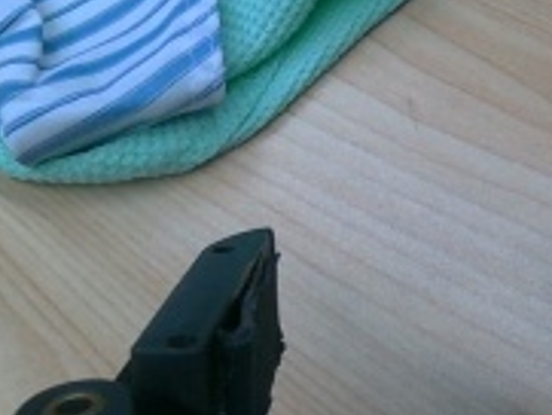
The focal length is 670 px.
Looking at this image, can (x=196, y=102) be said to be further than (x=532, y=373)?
Yes

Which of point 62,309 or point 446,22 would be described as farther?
point 446,22

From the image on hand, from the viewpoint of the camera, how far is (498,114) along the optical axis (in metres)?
0.15

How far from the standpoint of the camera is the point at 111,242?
15.4 centimetres

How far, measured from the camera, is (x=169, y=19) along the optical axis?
159 mm

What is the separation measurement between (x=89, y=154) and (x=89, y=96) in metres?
0.01

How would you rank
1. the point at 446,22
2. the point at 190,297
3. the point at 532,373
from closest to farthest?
the point at 190,297 → the point at 532,373 → the point at 446,22

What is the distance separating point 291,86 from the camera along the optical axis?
0.16 m

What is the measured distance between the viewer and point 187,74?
0.15 metres

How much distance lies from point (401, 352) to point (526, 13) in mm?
99

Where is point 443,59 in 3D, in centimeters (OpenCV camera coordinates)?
(4.3, -3.8, 16.6)

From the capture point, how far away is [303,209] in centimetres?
15.0

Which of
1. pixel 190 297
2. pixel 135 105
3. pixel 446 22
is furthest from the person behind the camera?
pixel 446 22

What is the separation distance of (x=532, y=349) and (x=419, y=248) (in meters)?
0.03

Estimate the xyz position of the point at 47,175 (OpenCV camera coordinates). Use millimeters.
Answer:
(-49, -7, 156)

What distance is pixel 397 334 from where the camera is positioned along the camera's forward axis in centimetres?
13.2

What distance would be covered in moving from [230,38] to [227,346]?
103 mm

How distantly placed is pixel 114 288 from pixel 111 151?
3.0 centimetres

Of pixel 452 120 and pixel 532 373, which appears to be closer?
pixel 532 373

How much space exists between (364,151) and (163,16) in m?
0.06

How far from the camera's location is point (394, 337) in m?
0.13

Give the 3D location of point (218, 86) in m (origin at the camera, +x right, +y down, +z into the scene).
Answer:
(-0.012, -0.026, 0.149)

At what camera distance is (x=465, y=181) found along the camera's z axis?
0.15 metres
